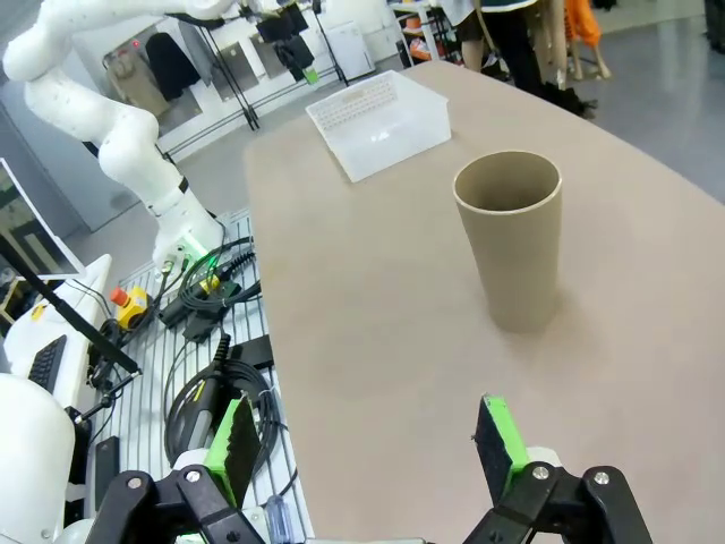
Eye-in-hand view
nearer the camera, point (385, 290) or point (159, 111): Point (385, 290).
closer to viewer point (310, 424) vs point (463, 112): Point (310, 424).
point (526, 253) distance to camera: 30.0 cm.
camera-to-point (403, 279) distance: 48.9 cm.
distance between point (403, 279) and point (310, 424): 20.1 cm.
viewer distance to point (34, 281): 47.6 cm.
